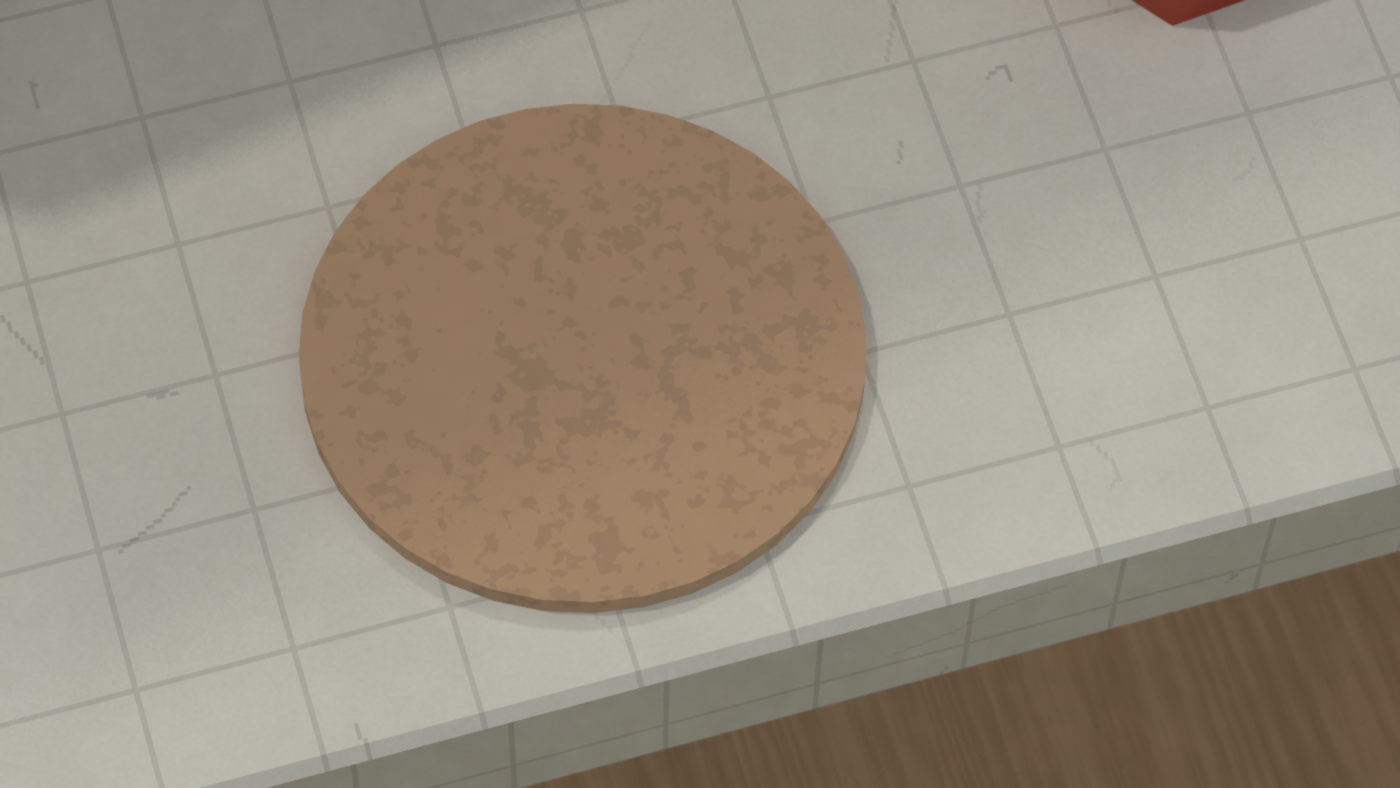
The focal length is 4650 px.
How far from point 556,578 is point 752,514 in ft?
0.11

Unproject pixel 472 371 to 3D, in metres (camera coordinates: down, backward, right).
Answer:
(-0.004, -0.735, -0.036)

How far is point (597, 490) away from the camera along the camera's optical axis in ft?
2.38

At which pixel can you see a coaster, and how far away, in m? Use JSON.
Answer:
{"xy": [582, 358], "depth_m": 0.736}

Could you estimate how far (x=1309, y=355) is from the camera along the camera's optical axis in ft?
2.44

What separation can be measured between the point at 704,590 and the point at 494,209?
0.243 ft

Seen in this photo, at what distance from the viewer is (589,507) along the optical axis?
72.4 centimetres

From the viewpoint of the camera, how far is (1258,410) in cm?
73.8

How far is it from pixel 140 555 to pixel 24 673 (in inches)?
1.03

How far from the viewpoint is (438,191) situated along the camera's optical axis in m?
0.75

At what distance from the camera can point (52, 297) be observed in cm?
74.5

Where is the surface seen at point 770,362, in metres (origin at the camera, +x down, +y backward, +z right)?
(-0.005, -0.736, 0.011)

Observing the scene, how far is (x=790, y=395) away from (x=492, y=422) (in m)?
0.05

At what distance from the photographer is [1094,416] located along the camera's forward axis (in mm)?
737

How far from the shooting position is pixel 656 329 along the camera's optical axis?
73.9 cm
